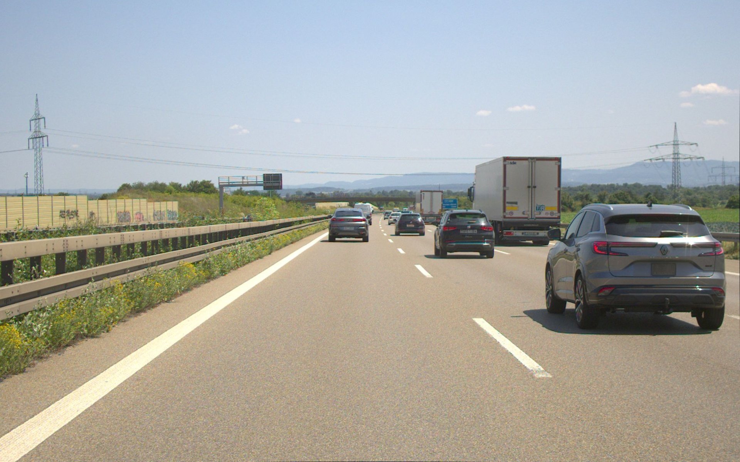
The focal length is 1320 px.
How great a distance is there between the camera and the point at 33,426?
30.1 feet

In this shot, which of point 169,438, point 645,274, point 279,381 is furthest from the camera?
point 645,274

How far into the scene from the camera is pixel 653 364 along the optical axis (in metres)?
13.3

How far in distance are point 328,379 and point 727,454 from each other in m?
4.32

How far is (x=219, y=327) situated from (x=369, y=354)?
137 inches

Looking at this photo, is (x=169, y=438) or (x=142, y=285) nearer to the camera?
(x=169, y=438)

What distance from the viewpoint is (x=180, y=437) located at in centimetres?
885

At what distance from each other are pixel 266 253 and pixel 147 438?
98.0 ft

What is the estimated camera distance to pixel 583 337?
1607 centimetres

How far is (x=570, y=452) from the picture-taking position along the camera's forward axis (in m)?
8.43

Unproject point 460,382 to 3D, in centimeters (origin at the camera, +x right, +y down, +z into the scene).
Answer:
(83, 139, 1177)

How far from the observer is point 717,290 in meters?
14.6

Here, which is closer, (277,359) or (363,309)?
(277,359)

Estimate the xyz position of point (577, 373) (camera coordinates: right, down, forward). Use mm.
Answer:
(1984, 1382, 12472)

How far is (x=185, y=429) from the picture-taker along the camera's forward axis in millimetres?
9258

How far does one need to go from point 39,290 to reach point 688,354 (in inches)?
273

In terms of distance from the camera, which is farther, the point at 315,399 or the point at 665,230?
the point at 665,230

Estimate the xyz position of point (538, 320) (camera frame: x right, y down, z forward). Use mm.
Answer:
(2387, 1316, 18468)

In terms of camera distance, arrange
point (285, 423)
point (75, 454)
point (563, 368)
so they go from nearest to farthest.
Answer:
point (75, 454), point (285, 423), point (563, 368)

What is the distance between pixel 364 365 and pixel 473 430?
153 inches

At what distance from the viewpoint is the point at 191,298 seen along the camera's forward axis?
22.2 m

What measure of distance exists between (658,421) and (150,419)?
146 inches

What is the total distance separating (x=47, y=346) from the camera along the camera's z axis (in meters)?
12.2
